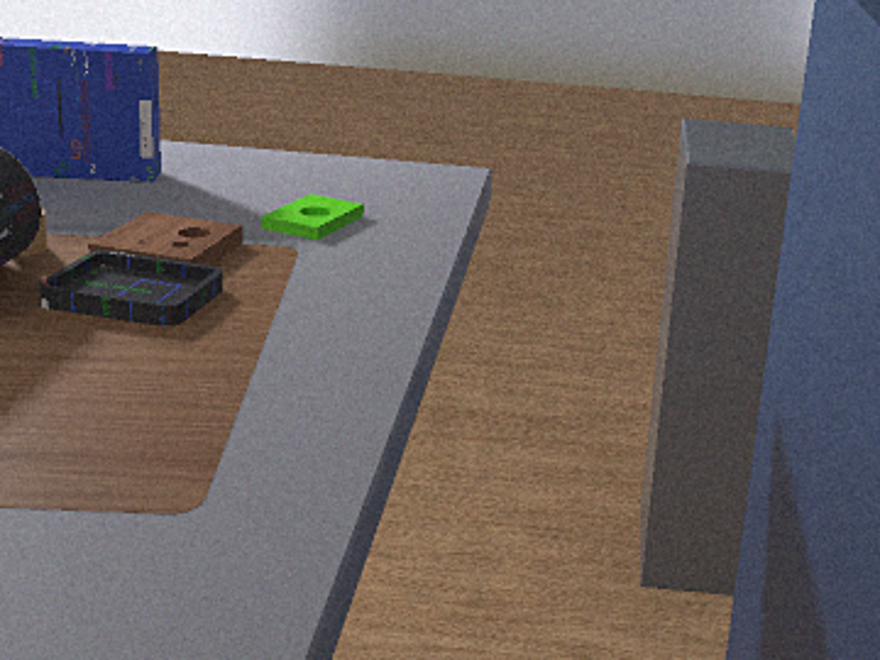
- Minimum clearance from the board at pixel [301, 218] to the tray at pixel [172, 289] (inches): 4.1
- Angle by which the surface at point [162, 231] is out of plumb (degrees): 89
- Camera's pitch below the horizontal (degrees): 23
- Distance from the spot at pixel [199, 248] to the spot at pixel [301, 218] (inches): 3.7
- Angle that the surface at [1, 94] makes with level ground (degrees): 90
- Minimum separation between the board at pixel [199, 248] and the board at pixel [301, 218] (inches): 1.3
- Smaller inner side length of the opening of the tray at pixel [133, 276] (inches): 2.3
